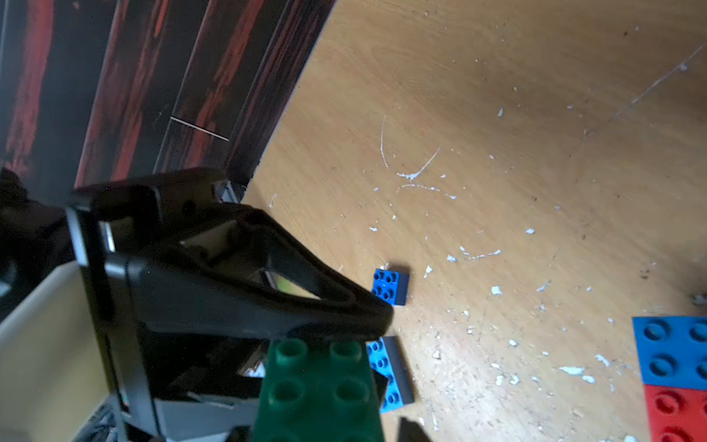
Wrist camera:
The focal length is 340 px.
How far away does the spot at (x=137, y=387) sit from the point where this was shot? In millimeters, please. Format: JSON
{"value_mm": 113}
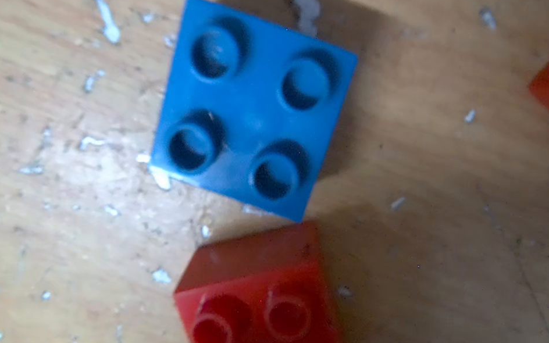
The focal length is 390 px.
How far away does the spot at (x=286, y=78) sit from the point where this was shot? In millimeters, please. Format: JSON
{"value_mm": 70}
